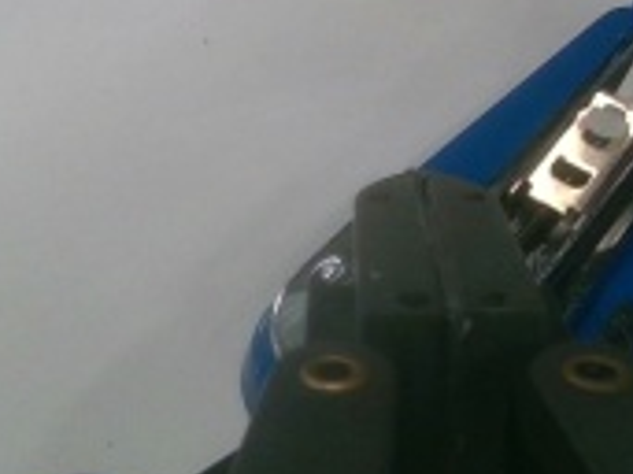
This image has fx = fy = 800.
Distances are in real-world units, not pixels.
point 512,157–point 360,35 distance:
70 mm
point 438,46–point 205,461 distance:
113 mm
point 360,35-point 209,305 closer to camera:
Point 209,305
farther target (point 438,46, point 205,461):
Point 438,46
